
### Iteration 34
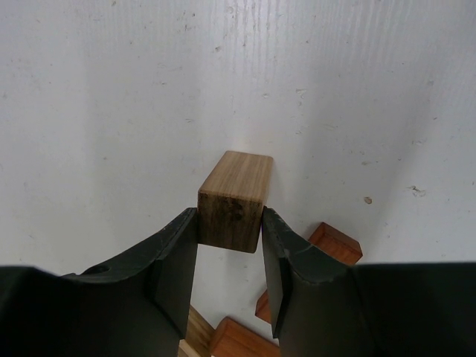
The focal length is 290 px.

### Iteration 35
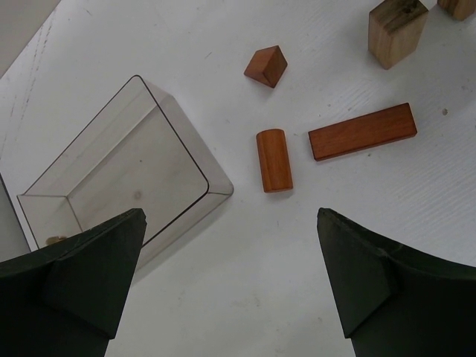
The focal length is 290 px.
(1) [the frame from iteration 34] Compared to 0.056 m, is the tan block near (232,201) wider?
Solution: No
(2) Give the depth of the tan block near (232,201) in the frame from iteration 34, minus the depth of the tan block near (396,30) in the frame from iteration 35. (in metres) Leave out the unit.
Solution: -0.086
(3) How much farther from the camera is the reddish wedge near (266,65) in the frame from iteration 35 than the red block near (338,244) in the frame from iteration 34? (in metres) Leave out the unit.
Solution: 0.098
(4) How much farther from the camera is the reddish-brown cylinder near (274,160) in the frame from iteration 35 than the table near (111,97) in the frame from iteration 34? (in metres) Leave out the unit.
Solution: 0.097
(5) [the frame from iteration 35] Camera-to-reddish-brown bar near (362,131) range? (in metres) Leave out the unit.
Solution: 0.262
